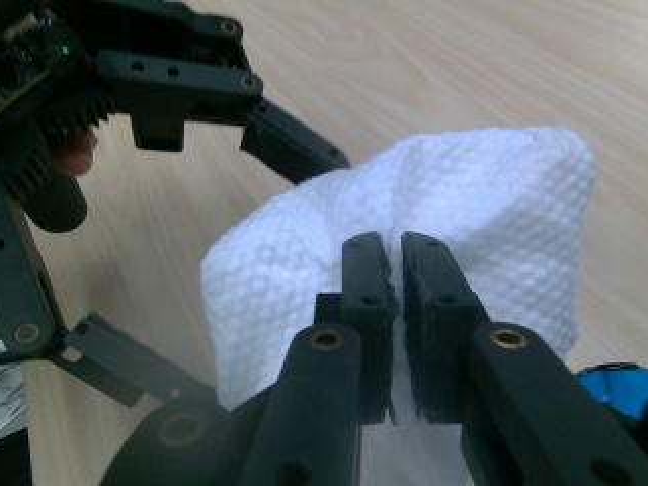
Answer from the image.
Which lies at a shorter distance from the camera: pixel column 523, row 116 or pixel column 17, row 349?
pixel column 17, row 349
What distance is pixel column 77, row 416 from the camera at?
approximately 19.9 cm
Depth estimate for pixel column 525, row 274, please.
approximately 9.5 cm
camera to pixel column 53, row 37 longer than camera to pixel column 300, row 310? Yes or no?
yes
